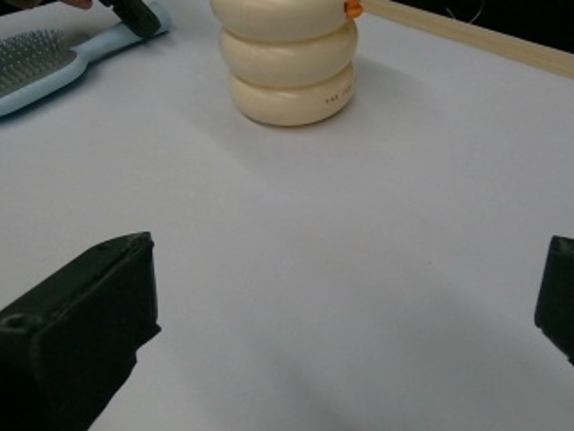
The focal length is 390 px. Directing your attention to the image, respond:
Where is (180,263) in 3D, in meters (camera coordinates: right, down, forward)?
(-0.060, 0.027, 0.223)

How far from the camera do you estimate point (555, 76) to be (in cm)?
32.3

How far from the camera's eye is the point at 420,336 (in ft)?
0.590

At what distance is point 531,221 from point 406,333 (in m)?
0.107

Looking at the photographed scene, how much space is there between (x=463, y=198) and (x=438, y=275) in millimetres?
63

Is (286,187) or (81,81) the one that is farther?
(81,81)

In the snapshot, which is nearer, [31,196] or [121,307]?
[121,307]

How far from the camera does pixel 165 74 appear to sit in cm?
37.8

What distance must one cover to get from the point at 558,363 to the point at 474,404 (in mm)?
44

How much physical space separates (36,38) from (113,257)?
418mm

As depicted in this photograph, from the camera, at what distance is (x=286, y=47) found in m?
0.254

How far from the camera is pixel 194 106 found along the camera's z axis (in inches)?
13.15

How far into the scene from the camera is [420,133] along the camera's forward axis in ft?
0.932

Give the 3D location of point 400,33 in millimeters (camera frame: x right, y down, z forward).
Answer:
(119, -190, 399)

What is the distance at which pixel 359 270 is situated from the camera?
0.209 m

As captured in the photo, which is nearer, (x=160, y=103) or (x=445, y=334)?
(x=445, y=334)

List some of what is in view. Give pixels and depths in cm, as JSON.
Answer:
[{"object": "brush", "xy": [11, 76], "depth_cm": 34.9}]

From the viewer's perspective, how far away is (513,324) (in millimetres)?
179
